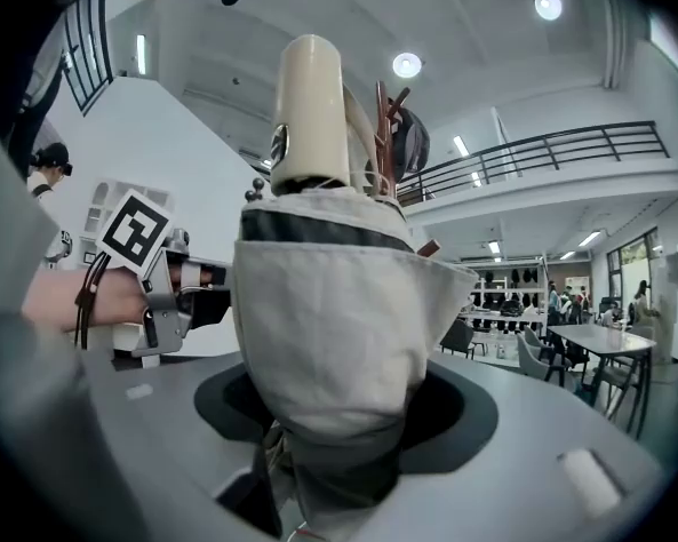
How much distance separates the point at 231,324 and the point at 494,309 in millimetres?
3988

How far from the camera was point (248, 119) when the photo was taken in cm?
403.1

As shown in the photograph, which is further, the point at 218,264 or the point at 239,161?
the point at 239,161

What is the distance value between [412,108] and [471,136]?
5.373 feet

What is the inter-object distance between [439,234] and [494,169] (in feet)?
5.682

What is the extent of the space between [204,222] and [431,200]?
354.6 centimetres

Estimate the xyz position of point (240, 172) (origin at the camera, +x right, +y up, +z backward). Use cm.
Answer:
(-134.1, 132.2, -197.1)

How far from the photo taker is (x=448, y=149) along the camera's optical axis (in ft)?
11.550

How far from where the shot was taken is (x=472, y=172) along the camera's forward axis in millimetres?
2448

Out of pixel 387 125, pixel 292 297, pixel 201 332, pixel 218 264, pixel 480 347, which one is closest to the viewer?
pixel 292 297

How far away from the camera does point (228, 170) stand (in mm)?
1801

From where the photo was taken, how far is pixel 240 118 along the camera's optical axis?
3.929 m

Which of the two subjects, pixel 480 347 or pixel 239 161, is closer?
pixel 239 161

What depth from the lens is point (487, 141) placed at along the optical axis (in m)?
2.773

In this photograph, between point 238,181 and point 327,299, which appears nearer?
point 327,299

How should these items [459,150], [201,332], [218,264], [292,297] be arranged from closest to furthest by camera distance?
1. [292,297]
2. [218,264]
3. [201,332]
4. [459,150]

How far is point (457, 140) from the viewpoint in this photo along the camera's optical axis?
124.22 inches

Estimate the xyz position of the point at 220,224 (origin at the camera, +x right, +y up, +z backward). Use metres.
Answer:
(-1.280, 0.486, -1.624)

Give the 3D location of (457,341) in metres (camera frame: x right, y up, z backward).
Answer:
(1.368, -0.830, -1.693)

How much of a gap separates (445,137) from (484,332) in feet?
14.836

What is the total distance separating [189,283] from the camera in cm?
15.4

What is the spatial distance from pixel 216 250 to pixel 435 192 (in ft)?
12.659

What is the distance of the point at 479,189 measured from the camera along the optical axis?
2.181 metres
